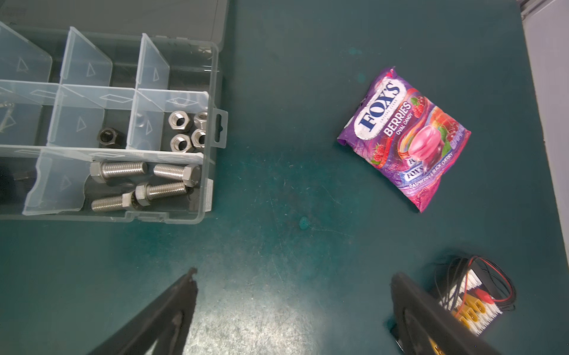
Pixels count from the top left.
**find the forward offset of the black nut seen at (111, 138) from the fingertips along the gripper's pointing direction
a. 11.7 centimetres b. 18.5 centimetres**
b

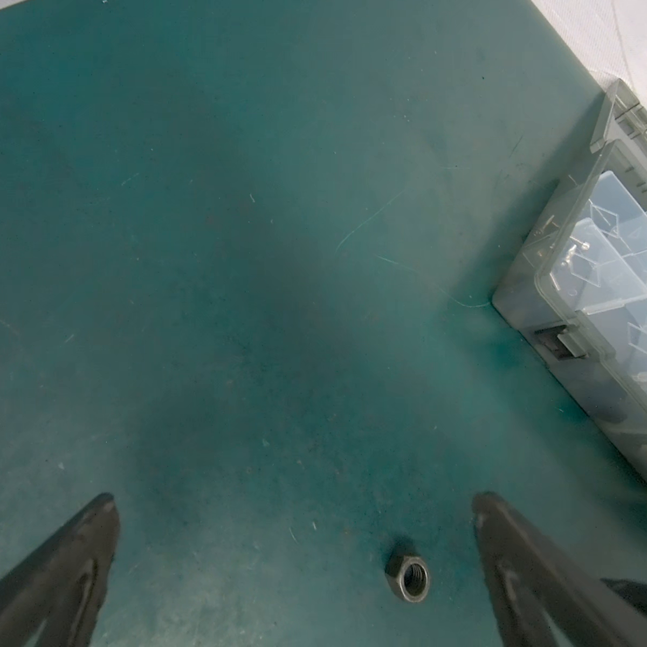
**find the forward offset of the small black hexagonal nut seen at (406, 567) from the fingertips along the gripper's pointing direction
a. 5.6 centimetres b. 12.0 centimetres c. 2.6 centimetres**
a

